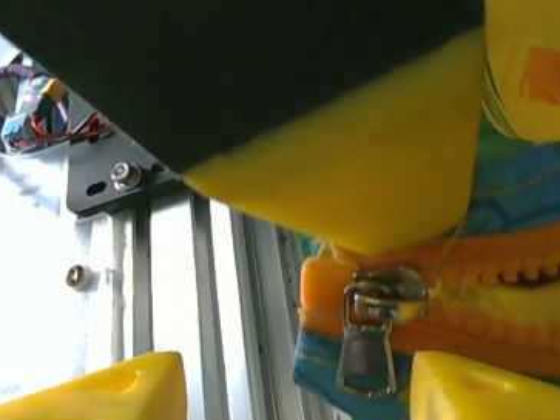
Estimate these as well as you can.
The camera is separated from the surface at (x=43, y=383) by 254 millimetres.
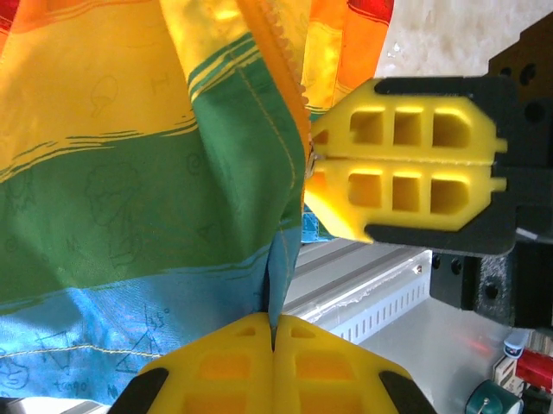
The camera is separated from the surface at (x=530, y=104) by 97 millimetres.
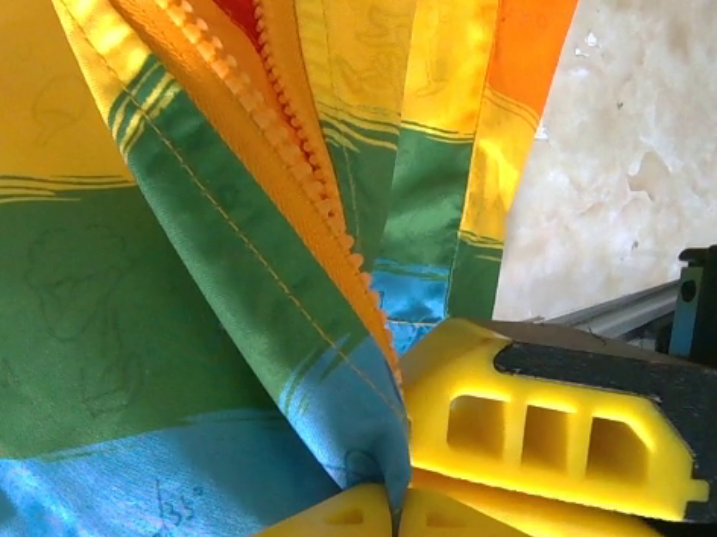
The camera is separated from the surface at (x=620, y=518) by 97 millimetres.
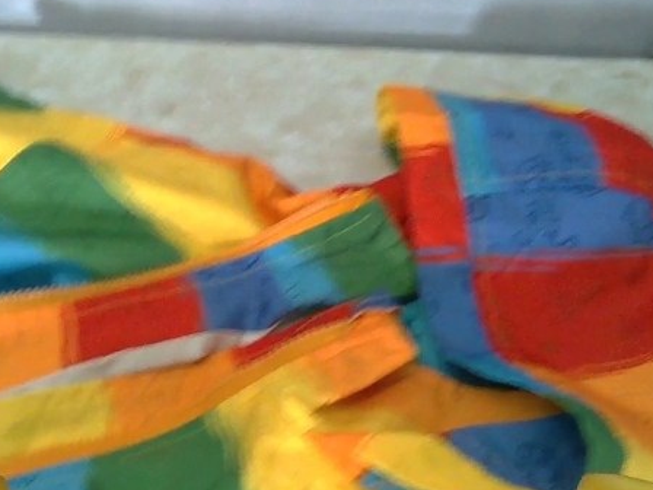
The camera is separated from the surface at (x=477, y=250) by 266 millimetres.
